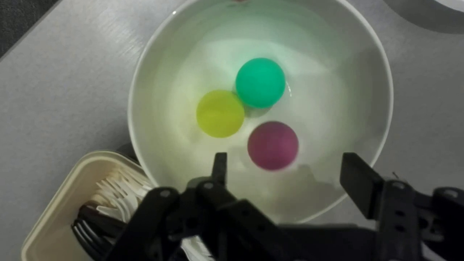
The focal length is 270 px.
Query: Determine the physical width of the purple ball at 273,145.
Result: About 0.045 m
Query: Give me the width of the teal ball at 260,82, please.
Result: About 0.040 m
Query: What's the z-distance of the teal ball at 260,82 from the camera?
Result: About 0.203 m
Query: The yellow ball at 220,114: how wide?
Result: About 0.040 m
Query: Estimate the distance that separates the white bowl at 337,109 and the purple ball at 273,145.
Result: About 0.060 m
